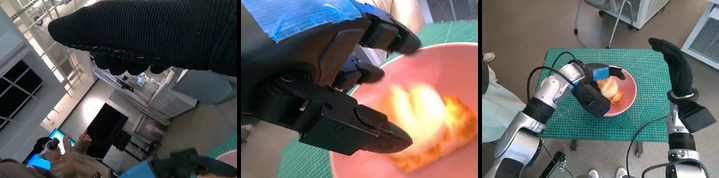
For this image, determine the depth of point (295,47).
approx. 6.5 cm
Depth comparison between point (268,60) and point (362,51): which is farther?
point (362,51)
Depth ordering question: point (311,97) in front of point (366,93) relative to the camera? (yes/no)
yes
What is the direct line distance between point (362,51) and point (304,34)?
approx. 150.6 cm
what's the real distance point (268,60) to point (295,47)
approx. 1.2 cm
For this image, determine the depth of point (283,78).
approx. 6.9 cm
